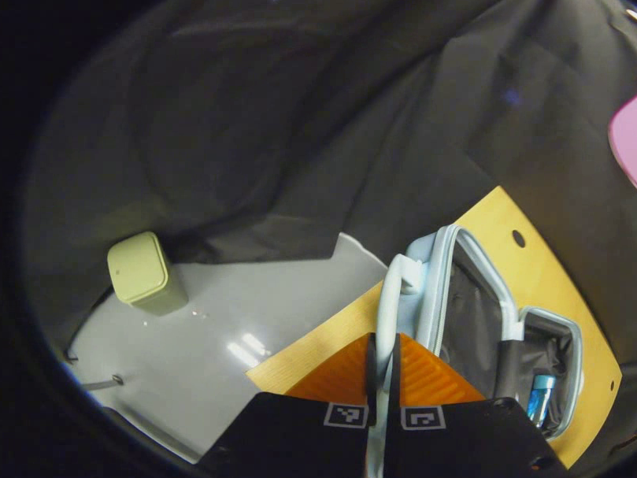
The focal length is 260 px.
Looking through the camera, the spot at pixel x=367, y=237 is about 1.07 metres away.
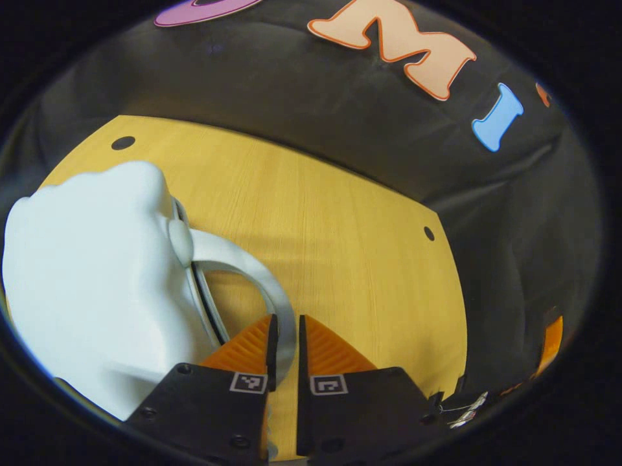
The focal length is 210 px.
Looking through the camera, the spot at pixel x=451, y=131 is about 0.35 metres away.
